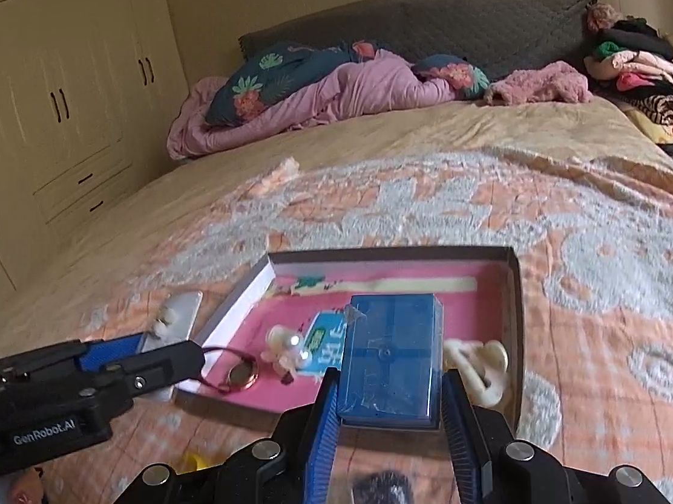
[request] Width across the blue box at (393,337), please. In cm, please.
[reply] 3.0 centimeters
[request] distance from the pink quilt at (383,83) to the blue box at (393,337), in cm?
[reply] 149.2 centimeters
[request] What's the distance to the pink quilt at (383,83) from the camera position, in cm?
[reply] 134.2 centimeters
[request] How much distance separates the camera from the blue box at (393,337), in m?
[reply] 0.112 meters
